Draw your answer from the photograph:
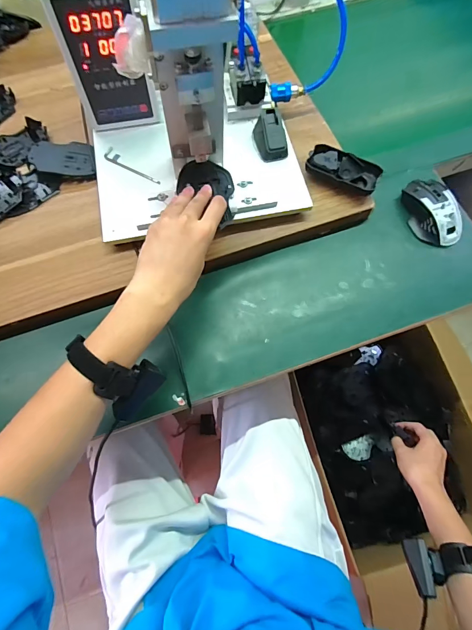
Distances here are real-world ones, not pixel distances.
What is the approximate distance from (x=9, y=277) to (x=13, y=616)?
15.62 inches

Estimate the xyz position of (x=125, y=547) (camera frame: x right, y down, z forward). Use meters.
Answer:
(-0.164, 0.344, 0.484)

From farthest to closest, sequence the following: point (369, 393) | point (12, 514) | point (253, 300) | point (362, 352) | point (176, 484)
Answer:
point (362, 352) > point (369, 393) > point (176, 484) > point (253, 300) > point (12, 514)

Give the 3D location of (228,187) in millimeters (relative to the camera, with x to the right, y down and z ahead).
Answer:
(-10, -167, 451)

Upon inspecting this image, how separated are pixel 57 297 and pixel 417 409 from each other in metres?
0.793

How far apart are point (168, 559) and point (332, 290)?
0.475 m

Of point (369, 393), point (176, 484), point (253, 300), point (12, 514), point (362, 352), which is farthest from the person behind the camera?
point (362, 352)

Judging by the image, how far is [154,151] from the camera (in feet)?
1.728

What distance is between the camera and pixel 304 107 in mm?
596

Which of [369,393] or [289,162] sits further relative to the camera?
[369,393]

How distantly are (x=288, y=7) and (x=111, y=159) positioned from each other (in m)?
0.547

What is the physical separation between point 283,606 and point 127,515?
25.2cm

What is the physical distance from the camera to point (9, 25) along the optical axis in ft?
2.116

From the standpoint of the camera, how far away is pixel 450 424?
2.745 ft

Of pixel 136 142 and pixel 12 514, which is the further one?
pixel 136 142

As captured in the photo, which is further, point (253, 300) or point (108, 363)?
point (253, 300)

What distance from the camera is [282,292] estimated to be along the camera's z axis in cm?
50.5

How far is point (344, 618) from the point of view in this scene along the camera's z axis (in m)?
0.458

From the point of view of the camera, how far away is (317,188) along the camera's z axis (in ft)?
1.759

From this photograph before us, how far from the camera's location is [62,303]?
1.545ft

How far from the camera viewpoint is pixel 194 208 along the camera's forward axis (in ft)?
1.309

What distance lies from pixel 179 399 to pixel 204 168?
0.312 metres

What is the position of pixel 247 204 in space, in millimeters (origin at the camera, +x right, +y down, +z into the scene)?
(15, -155, 485)
